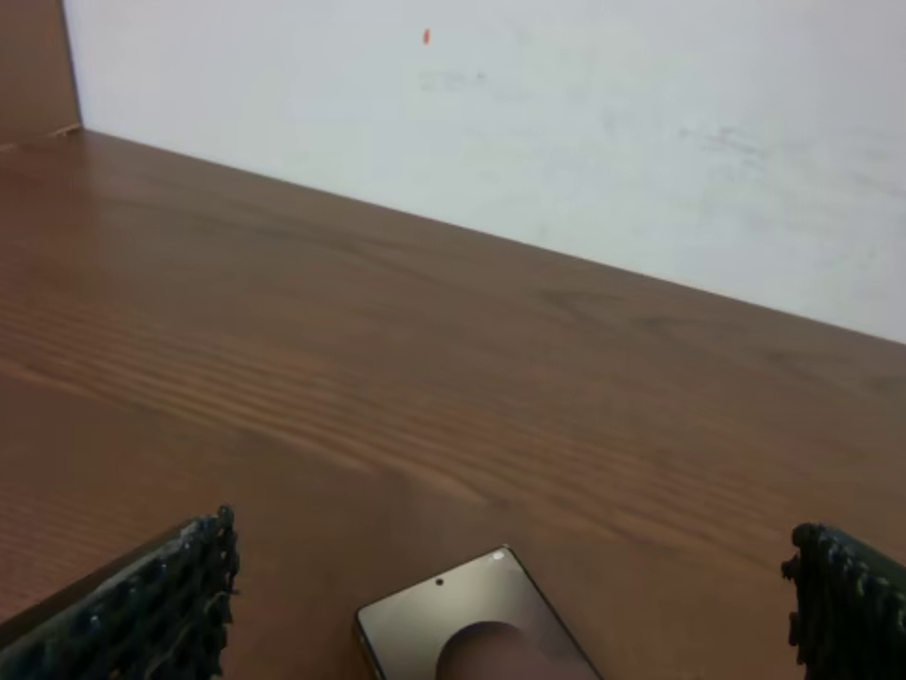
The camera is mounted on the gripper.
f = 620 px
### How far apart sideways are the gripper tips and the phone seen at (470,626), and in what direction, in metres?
Left by 0.023 m.

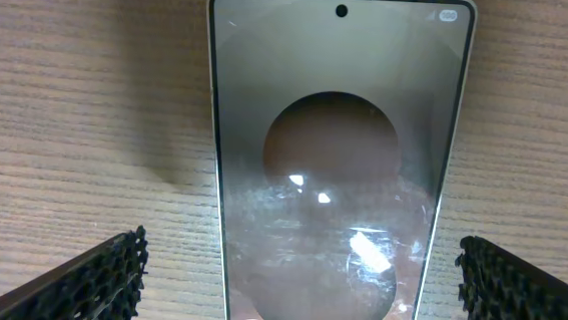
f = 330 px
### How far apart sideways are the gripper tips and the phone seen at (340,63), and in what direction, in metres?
Right by 0.010 m.

